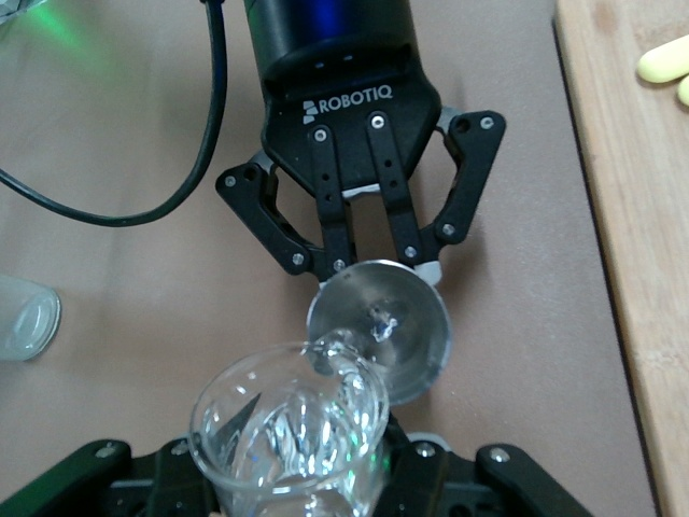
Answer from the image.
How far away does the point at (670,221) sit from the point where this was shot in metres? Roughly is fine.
0.21 meters.
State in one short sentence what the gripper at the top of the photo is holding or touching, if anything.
It is holding a round, shiny metal cup.
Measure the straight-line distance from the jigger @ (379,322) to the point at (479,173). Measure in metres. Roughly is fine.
0.07 meters.
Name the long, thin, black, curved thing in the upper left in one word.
Cable
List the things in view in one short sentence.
There are two black grippers, a round metal cup, a clear glass vessel, a clear cup at the left, a black cable, a wooden board and some pale yellow objects.
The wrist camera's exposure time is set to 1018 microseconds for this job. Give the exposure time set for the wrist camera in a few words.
1018 microseconds
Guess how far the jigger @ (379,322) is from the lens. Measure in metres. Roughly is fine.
0.15 meters.
